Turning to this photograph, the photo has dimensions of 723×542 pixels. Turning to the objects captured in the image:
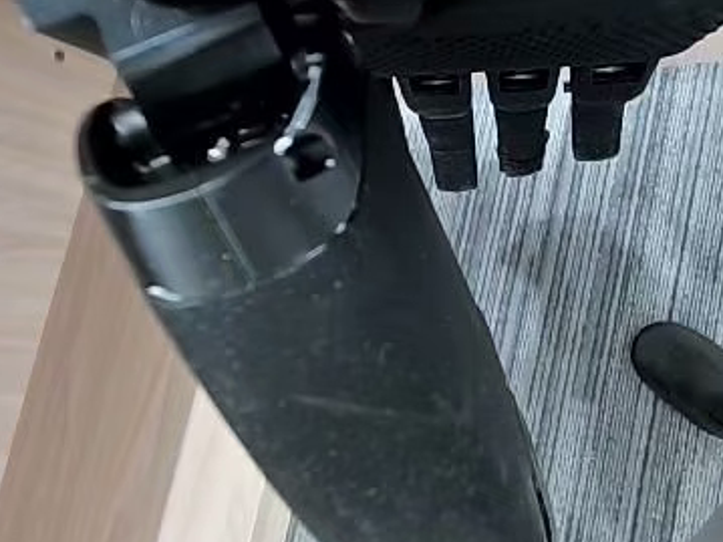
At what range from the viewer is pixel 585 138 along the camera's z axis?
0.126 meters

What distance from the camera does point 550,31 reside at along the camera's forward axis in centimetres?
6.0

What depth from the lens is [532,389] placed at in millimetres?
585

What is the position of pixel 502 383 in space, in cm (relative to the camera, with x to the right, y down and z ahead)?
(2.0, 1.6, 8.7)

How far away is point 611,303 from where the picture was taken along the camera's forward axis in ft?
1.831

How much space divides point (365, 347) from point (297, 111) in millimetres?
27

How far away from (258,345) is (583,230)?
1.833ft

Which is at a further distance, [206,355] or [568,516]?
[568,516]

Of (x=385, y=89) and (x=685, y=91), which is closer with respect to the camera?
(x=385, y=89)

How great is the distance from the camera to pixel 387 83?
2.66 inches

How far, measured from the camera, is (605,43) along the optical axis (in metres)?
0.064

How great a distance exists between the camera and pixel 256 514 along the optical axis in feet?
2.036

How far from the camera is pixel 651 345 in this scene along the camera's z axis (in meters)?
0.525

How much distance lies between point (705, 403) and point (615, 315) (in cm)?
10.8

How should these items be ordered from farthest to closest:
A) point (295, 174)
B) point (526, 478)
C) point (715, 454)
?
point (715, 454), point (526, 478), point (295, 174)

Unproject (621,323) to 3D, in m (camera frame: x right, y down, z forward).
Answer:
(0.245, 0.050, 0.553)

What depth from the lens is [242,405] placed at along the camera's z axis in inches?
2.79

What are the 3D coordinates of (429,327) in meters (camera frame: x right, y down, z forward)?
(0.008, 0.007, 0.073)

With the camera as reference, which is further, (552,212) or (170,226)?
(552,212)

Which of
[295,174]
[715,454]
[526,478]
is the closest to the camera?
[295,174]

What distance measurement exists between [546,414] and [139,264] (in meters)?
0.567

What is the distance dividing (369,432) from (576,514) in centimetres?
56.1
